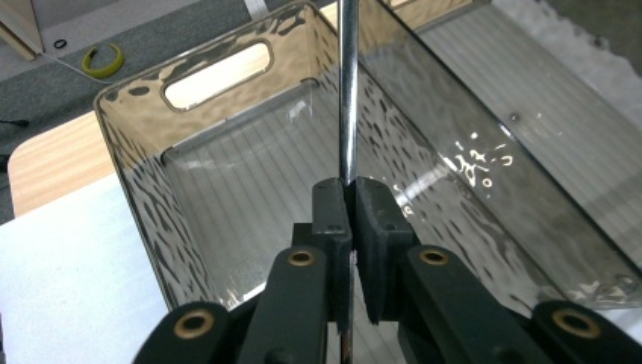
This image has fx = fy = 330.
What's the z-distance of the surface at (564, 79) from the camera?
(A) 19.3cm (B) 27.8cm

B

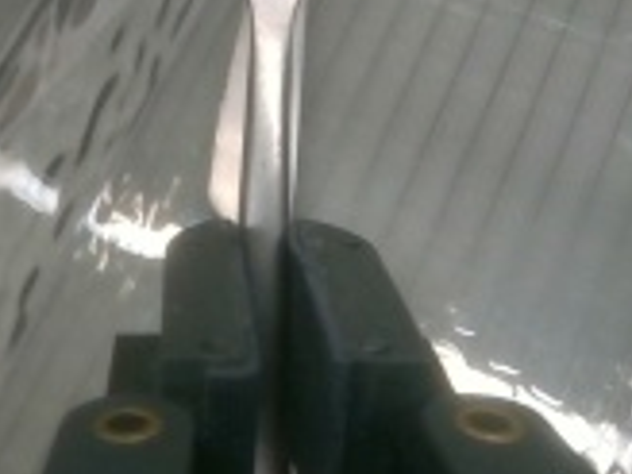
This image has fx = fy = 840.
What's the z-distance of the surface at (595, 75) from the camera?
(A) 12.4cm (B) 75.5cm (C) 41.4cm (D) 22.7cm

D

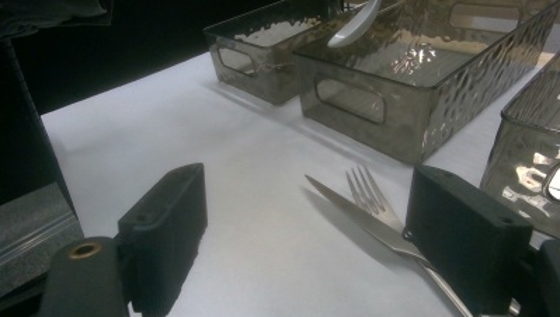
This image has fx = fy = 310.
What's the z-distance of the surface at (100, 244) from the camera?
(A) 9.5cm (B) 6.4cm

B

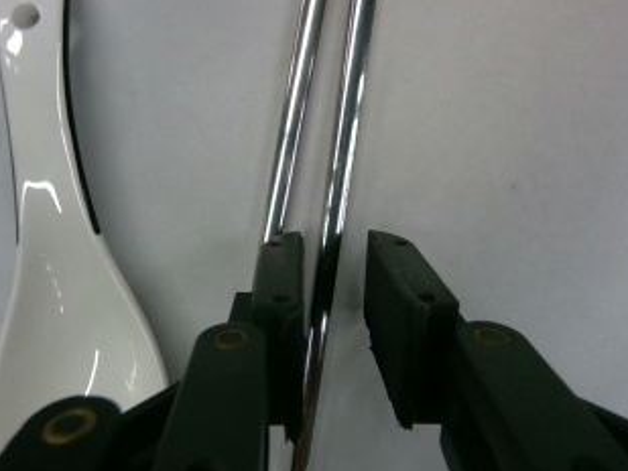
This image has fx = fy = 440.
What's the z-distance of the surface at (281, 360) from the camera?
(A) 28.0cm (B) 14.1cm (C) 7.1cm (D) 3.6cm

C

